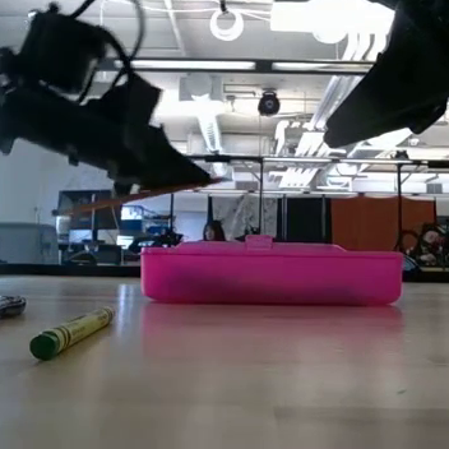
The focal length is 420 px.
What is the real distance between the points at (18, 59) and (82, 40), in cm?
6.4
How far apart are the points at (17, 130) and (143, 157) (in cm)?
12.3
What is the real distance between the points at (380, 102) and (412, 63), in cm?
2.9
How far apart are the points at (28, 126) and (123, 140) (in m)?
0.111
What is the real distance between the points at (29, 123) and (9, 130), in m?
0.025
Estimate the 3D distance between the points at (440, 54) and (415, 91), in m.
0.023
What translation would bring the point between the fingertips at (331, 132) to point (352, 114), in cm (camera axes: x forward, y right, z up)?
-2.0, 0.9, 0.7
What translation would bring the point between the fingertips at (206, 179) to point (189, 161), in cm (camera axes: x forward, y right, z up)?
-1.6, -1.7, 1.8
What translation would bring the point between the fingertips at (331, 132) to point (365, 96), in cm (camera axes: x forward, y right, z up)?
-2.3, 1.6, 1.7
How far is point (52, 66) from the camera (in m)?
0.408
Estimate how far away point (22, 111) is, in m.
0.399
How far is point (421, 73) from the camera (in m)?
0.247
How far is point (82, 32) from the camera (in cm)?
42.1
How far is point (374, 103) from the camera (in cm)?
25.3
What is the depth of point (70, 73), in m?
0.419
